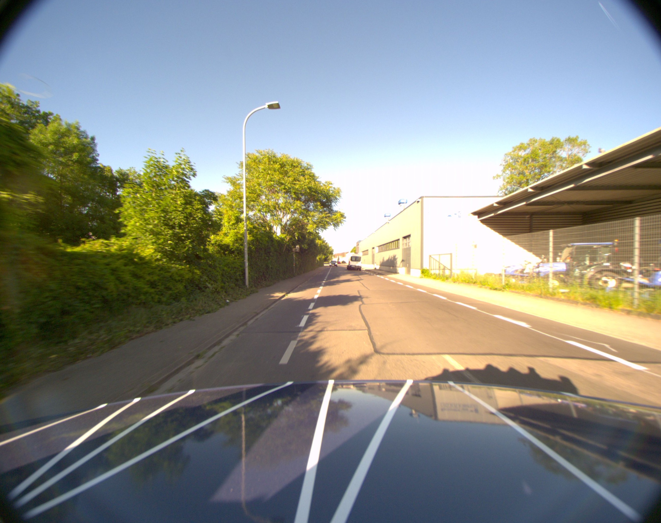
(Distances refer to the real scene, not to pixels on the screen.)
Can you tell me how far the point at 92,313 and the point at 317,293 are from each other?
328 inches

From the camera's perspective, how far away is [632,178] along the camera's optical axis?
10241 millimetres

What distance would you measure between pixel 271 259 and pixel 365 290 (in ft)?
21.9

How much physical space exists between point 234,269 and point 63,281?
6542mm

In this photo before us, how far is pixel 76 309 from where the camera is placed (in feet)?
13.2

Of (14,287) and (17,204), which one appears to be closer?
(14,287)

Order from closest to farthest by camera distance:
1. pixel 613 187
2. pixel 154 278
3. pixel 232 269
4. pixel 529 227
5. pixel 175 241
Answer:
pixel 154 278 < pixel 175 241 < pixel 232 269 < pixel 613 187 < pixel 529 227

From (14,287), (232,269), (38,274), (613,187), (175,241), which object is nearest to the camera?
(14,287)

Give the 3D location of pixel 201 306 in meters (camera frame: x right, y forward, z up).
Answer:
(-3.94, 7.02, -1.27)

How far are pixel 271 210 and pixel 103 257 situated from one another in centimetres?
922

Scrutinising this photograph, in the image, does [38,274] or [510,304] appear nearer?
[38,274]

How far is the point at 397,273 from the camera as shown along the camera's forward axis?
28739 millimetres

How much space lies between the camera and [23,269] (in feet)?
10.7

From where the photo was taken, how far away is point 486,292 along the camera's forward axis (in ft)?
36.7

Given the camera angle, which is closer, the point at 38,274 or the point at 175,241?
the point at 38,274

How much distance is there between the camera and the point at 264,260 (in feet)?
46.3

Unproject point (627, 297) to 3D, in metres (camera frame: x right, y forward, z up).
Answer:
(8.36, 6.56, -0.94)

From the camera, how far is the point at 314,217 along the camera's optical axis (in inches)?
618

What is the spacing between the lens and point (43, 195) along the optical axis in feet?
10.4

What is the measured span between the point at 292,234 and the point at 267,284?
7052 mm

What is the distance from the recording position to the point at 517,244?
16.5m

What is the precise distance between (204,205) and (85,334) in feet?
18.3

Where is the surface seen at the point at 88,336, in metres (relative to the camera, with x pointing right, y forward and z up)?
(-4.20, 4.01, -1.24)
